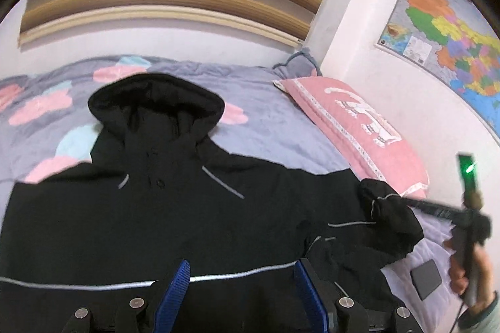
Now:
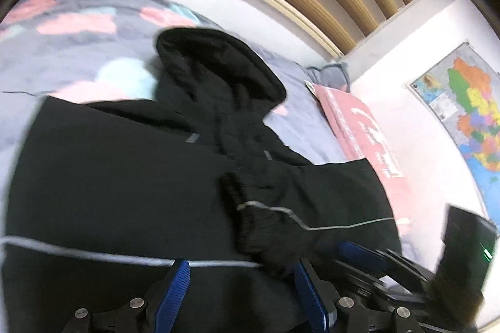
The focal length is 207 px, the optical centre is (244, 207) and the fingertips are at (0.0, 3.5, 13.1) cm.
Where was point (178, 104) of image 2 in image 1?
[112, 155]
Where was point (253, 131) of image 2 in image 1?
[189, 153]
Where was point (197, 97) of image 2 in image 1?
[126, 143]
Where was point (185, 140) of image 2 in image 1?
[117, 185]
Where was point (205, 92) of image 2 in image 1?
[138, 134]
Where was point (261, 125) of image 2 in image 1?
[205, 143]
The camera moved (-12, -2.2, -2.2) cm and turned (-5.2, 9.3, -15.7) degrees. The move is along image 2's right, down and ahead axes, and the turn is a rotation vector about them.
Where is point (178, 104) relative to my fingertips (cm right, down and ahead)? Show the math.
Same point in image 1: (112, 155)
Lens distortion: too large to triangulate
Depth by eye ≈ 22.9 cm
Right of the camera ≈ -8.3 cm
Down from the camera ≈ -13.1 cm
Offset = (right, down, depth) - fingertips = (-8.3, -13.1, 22.9) - (0.0, 3.5, 13.1) = (-8.3, -16.6, 9.8) cm
If I closed now, would that point be between the fingertips? no
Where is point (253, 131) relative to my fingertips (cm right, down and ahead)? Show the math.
Same point in image 1: (189, 153)
Lens distortion: small
Corrected for the turn = (189, 153) rotated by (5.2, -9.3, 15.7) degrees = (170, 110)
Parallax in x = 170 - 253 = -83 px
Pixels from centre = 170 - 244 = -74 px
Depth = (focal length × move right - pixels from centre × move ahead) / parallax = (207 × (-12) - (-74) × (-2.2)) / (-83) = (-2484 - 162.8) / (-83) = -2646.8 / (-83) = 31.9 cm
Right of the camera ≈ 1.4 cm
Down from the camera ≈ -12.4 cm
Offset = (right, down, depth) - fingertips = (1.4, -12.4, 31.9) - (0.0, 3.5, 13.1) = (1.4, -15.9, 18.8) cm
If I closed now, would that point be between the fingertips? no
